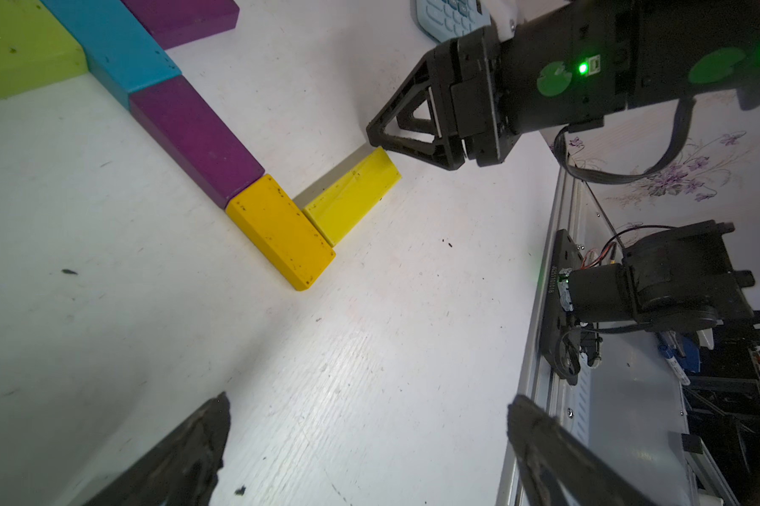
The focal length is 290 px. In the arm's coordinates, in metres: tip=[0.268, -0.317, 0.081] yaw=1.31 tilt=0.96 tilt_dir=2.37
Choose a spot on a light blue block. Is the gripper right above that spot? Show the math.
Light blue block: at (129, 62)
Going straight down, the gripper lands at: (289, 389)
Gap right in the image ≈ -0.096 m
Gap up in the image ≈ 0.138 m
Image right, in the arm's axes = (cos(yaw), sin(yaw)) = (cos(1.31), sin(1.31)) = (0.258, 0.966)
Image up, in the arm's axes = (-sin(yaw), cos(yaw)) = (-0.966, 0.258)
Move = gap right × image right + gap up × image up = -0.096 × (0.258, 0.966) + 0.138 × (-0.966, 0.258) = (-0.158, -0.057) m
New position = tip + move = (0.268, -0.317) + (-0.158, -0.057) = (0.110, -0.374) m
Distance to move = √((-0.158)² + (-0.057)²) = 0.168 m
Lined up (within 0.02 m)? 0.168 ≥ 0.02, so no
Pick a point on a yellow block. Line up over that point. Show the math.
Yellow block: at (267, 215)
Going straight down, the gripper lands at: (289, 389)
Gap right in the image ≈ -0.025 m
Gap up in the image ≈ 0.083 m
Image right, in the arm's axes = (cos(yaw), sin(yaw)) = (cos(1.31), sin(1.31)) = (0.258, 0.966)
Image up, in the arm's axes = (-sin(yaw), cos(yaw)) = (-0.966, 0.258)
Move = gap right × image right + gap up × image up = -0.025 × (0.258, 0.966) + 0.083 × (-0.966, 0.258) = (-0.087, -0.003) m
New position = tip + move = (0.268, -0.317) + (-0.087, -0.003) = (0.181, -0.320) m
Distance to move = √((-0.087)² + (-0.003)²) = 0.087 m
Lined up before the move (within 0.02 m)? 0.087 ≥ 0.02, so no
